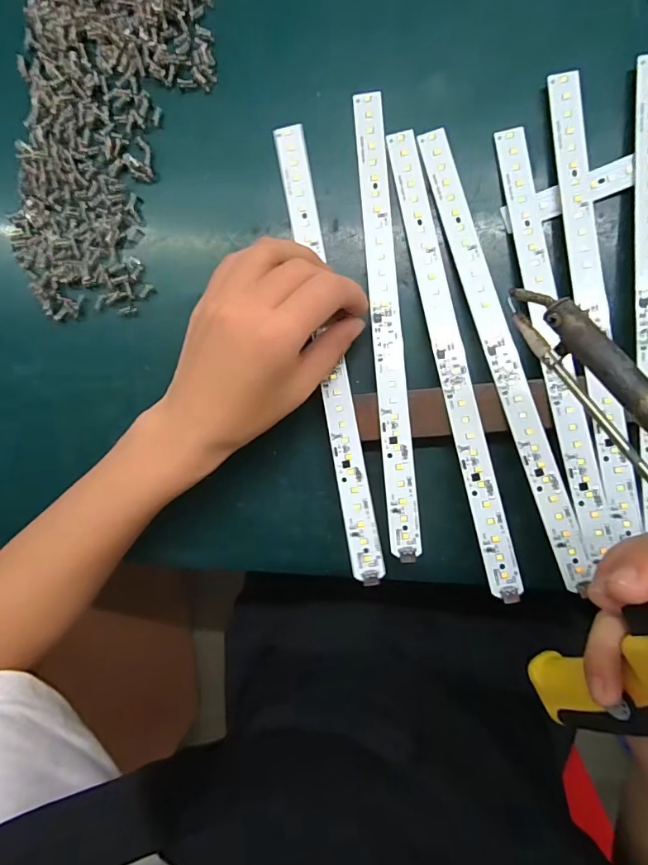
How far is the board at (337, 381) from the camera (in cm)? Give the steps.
Edge pixels: (288, 125), (372, 585)
Physical span ≈ 28.4 cm
Apparent span = √((372 - 288)² + (585 - 125)²) = 468 px
Focal length ≈ 460 px
Distance = focal length × physical span / apparent span = 460 × 28.4 / 468 = 27.9 cm
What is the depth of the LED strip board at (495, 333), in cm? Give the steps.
Edge pixels: (427, 131), (581, 589)
Physical span ≈ 28.6 cm
Apparent span = √((581 - 427)² + (589 - 131)²) = 483 px
Distance = focal length × physical span / apparent span = 460 × 28.6 / 483 = 27.2 cm
